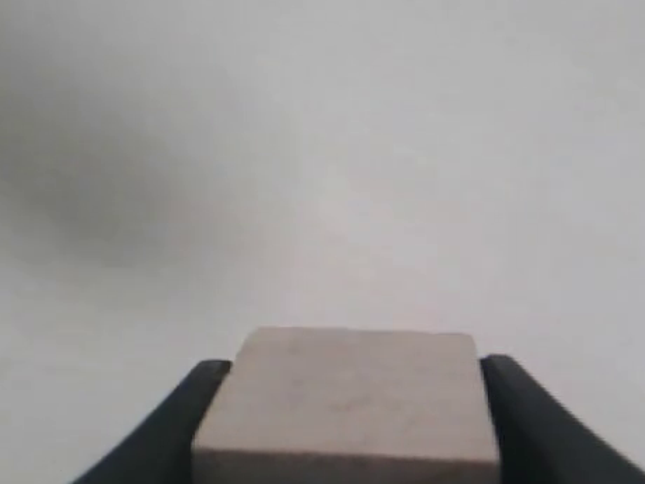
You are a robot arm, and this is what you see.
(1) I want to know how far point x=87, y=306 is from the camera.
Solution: About 183 mm.
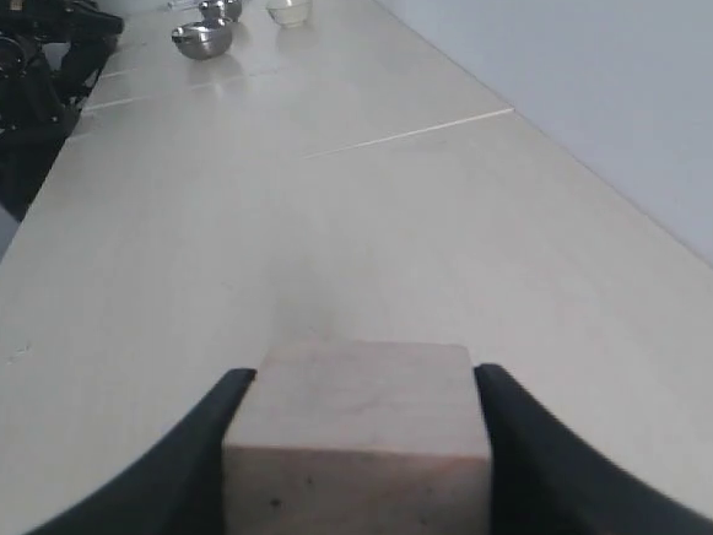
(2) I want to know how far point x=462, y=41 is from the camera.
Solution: About 1001 mm.
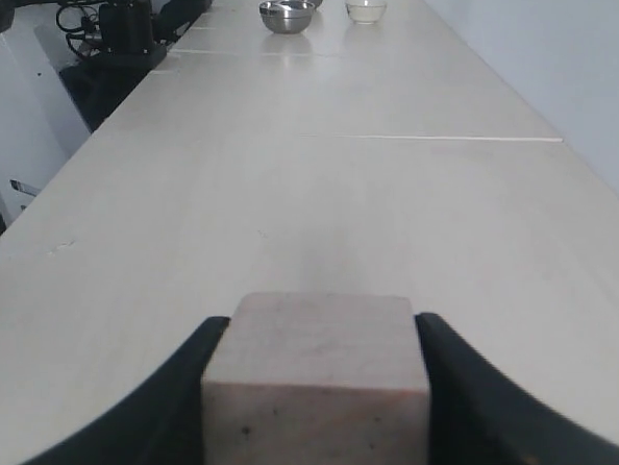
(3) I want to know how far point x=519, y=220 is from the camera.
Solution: About 590 mm.
